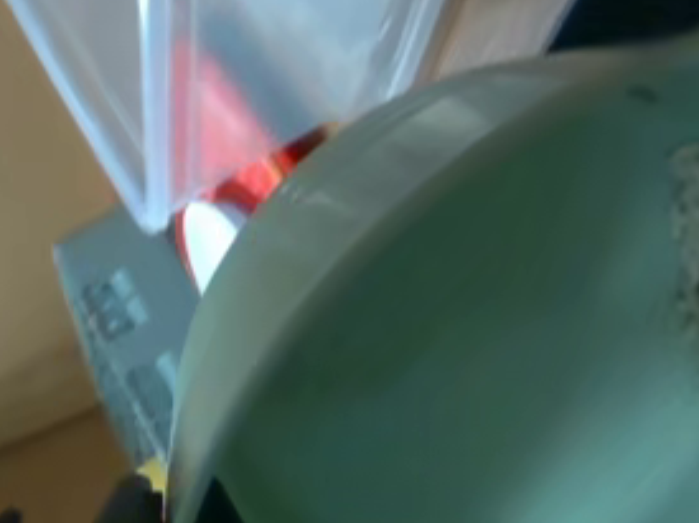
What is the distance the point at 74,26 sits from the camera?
33.7cm

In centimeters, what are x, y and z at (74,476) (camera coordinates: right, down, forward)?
(-43.6, 34.4, 127.5)

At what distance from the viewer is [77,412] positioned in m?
1.322

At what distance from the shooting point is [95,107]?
0.322 metres

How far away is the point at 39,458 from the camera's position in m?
1.284

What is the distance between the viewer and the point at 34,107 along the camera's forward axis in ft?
2.565

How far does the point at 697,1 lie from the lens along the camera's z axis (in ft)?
0.637

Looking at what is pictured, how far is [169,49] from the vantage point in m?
0.216

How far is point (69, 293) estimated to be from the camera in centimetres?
78.8

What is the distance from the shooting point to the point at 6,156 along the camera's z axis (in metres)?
0.813
